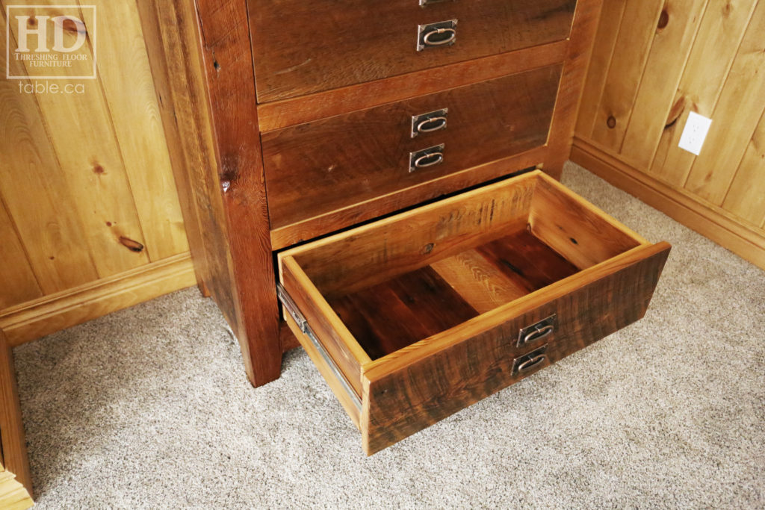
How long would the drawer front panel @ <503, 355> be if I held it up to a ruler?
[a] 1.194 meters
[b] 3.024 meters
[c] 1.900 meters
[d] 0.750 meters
[d] 0.750 meters
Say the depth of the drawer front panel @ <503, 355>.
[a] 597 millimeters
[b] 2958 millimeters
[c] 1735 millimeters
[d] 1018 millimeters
[c] 1735 millimeters
